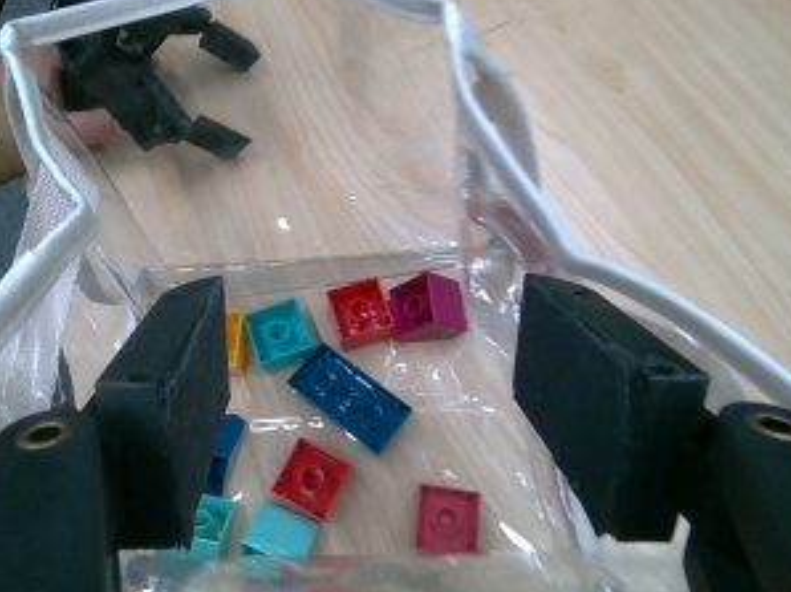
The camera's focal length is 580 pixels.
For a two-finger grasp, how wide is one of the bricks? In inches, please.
1.3 inches

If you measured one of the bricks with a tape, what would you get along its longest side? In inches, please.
2.4 inches

